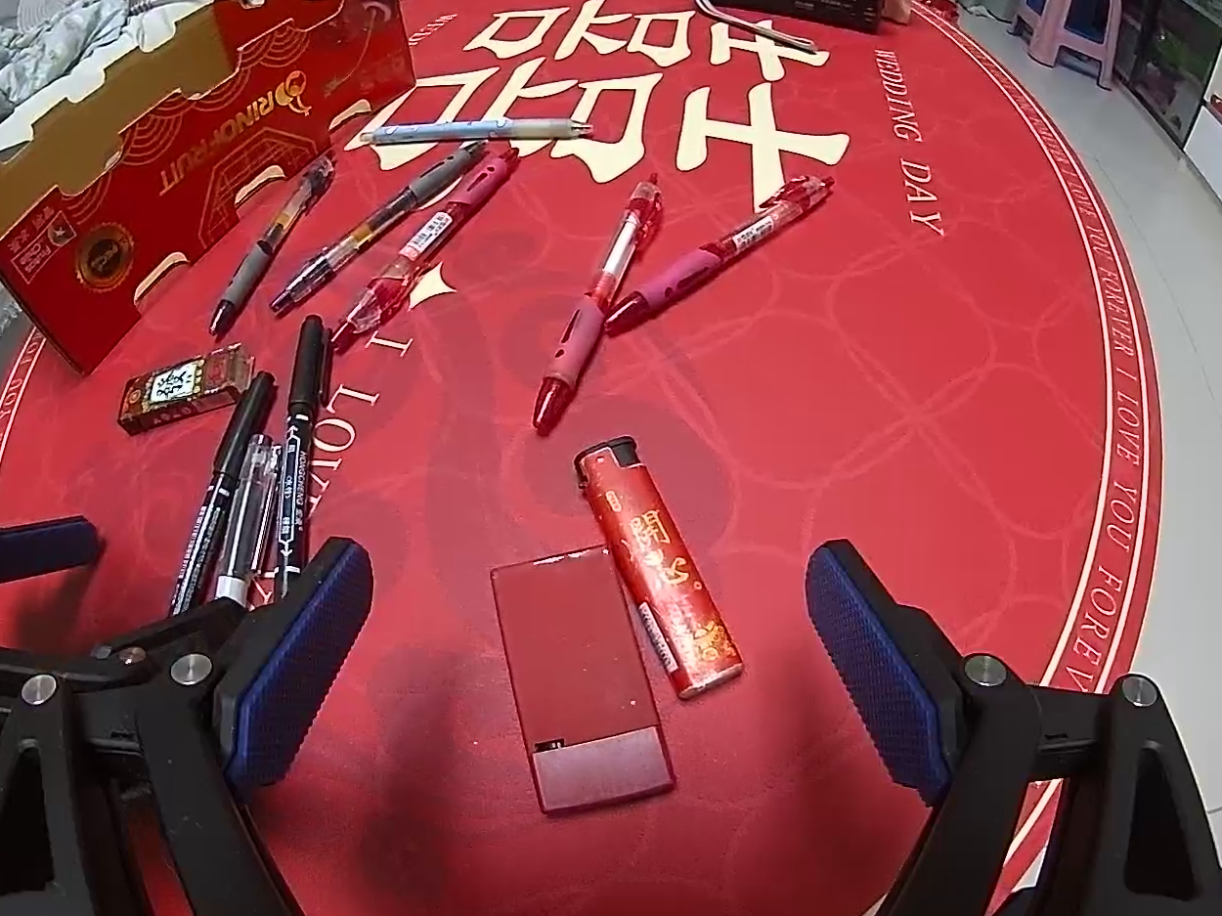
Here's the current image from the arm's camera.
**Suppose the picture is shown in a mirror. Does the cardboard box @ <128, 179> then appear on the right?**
yes

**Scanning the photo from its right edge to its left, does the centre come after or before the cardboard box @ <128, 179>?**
before

